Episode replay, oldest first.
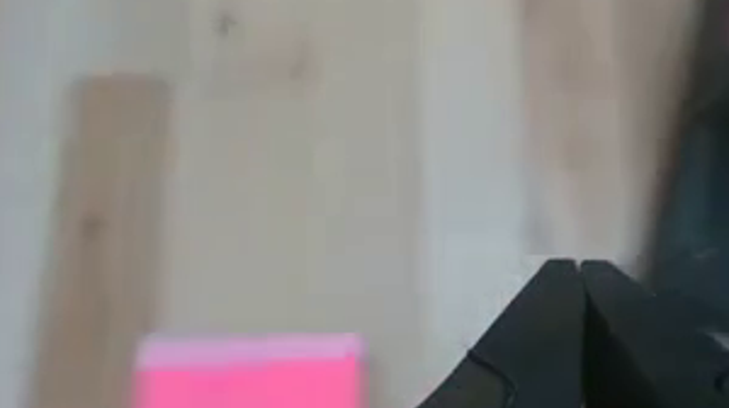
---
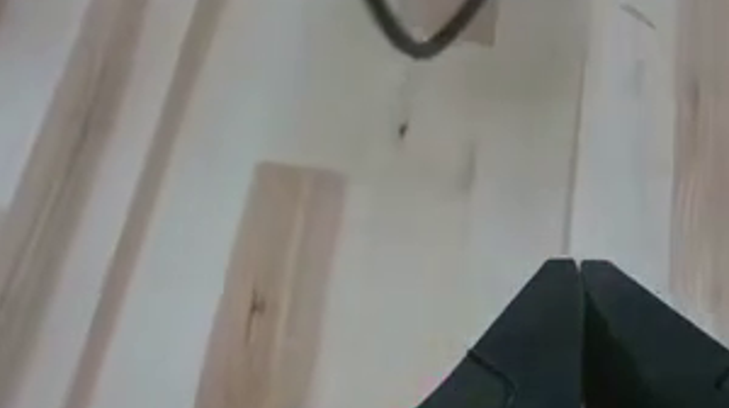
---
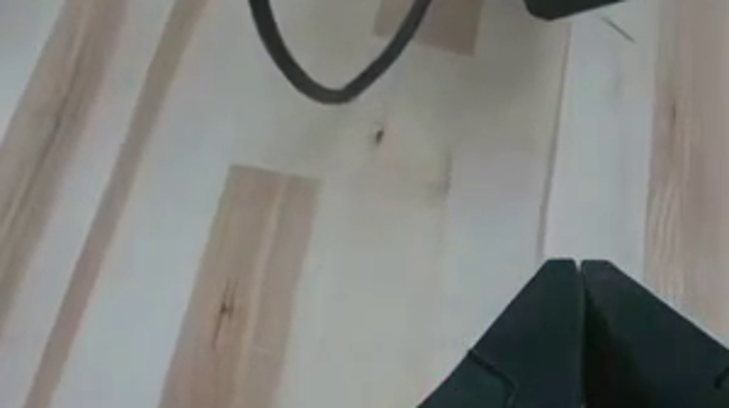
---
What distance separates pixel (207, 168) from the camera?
0.338 meters
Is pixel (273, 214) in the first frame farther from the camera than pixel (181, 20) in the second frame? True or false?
false
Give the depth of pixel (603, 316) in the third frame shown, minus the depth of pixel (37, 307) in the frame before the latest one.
-0.238 meters
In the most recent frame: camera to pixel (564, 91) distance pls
0.354 meters
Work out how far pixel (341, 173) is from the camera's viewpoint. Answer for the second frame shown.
0.338 meters
